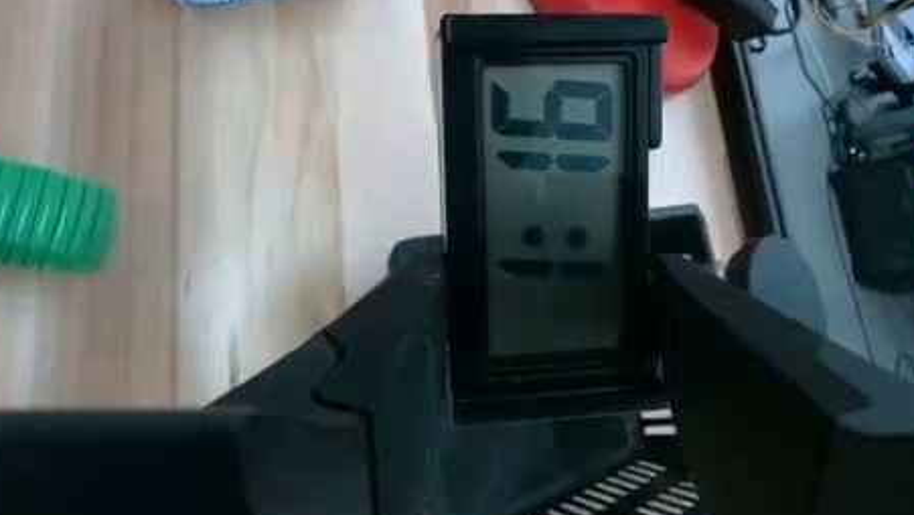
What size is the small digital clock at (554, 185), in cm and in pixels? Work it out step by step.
Physical size ≈ 6.0 cm
Opposite edges: (554, 15), (554, 414)
Size in pixels = 414 − 15 = 399 px
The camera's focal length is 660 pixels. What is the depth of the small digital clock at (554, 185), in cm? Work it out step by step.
Distance = focal length × physical size / size in pixels = 660 × 6.0 / 399 = 9.9 cm
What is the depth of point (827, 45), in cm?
314.1
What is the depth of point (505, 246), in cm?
10.0
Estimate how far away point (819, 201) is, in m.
2.583
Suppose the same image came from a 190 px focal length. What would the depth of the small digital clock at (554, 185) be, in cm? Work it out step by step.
Distance = focal length × physical size / size in pixels = 190 × 6.0 / 399 = 2.9 cm
